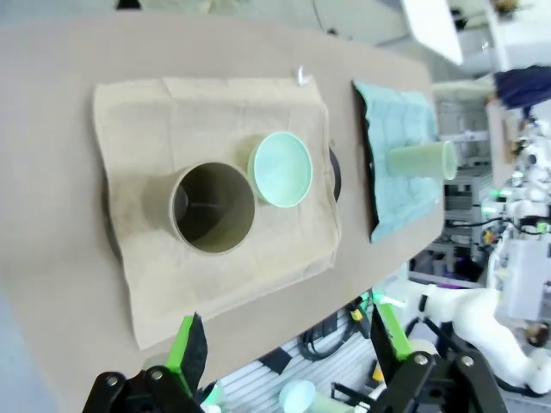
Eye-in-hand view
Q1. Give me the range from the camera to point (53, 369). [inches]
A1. 12.0 in.

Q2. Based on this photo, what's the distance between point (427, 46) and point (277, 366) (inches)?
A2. 47.8 in.

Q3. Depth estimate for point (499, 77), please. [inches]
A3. 66.9 in.

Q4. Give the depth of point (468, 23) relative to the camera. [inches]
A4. 111.6 in.

